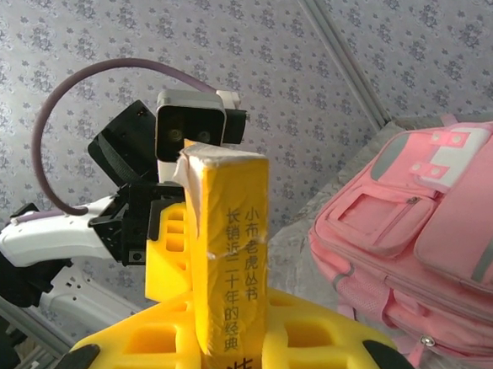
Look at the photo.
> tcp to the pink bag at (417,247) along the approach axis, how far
27.0cm
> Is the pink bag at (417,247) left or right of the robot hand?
right
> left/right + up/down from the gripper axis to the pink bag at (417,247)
right: 24.6cm, down: 18.4cm
